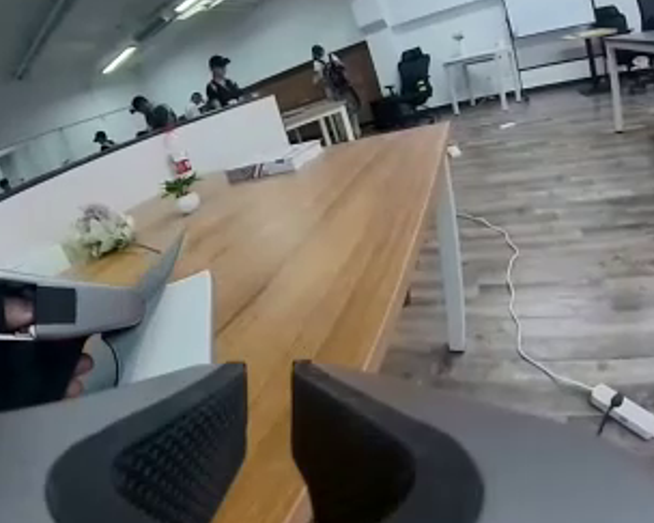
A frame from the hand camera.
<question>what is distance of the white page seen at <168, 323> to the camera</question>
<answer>Approx. 294 mm.</answer>
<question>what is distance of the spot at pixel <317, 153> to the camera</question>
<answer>Approx. 854 mm.</answer>
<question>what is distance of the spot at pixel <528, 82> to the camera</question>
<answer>Approx. 3659 mm.</answer>
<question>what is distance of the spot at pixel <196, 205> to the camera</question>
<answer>Approx. 704 mm.</answer>
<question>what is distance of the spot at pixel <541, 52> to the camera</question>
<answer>Approx. 3363 mm.</answer>
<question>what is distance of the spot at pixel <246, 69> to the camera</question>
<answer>Approx. 4931 mm.</answer>
